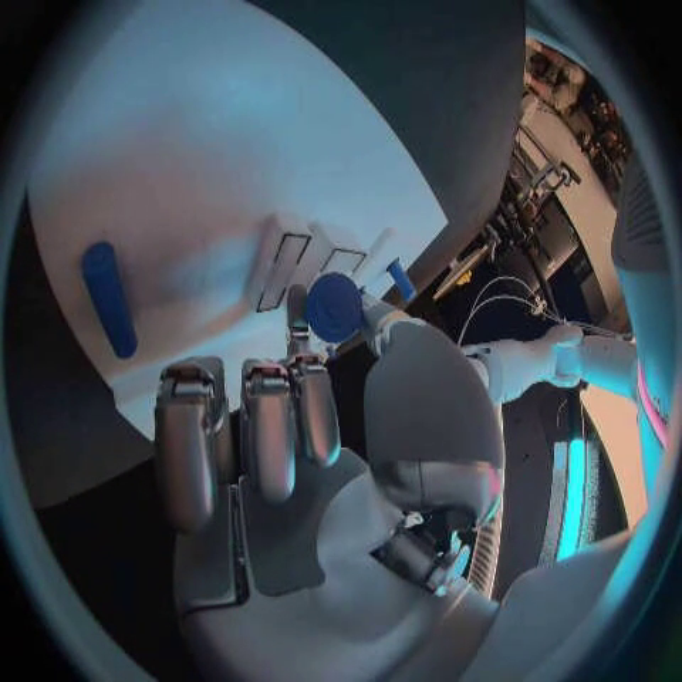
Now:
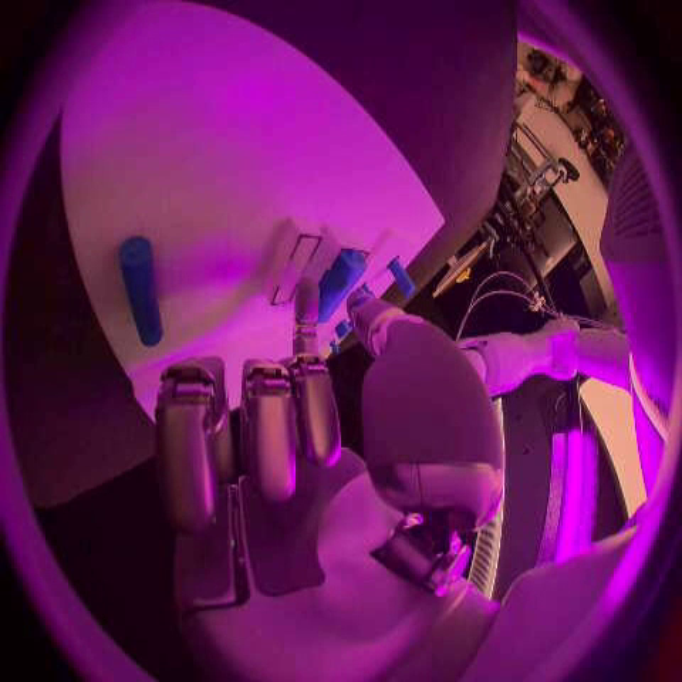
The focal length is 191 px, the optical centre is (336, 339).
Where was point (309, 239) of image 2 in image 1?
[295, 238]
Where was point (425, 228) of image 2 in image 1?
[427, 228]
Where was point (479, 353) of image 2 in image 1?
[481, 360]
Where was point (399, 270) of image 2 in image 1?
[400, 272]
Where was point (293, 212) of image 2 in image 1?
[278, 208]
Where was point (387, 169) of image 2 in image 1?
[387, 162]
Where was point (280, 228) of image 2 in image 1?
[263, 226]
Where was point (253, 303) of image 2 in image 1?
[236, 309]
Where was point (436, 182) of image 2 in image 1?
[441, 180]
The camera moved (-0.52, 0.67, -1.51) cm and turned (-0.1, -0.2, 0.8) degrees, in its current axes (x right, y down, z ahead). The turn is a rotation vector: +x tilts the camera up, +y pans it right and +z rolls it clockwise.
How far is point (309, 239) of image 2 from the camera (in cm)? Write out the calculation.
In image 1: (295, 238)
Lens distortion: too large to triangulate
Depth by eye ≈ 11.2 cm
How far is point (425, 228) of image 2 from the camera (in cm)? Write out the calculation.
In image 1: (427, 228)
Lens distortion: too large to triangulate
Depth by eye ≈ 24.2 cm
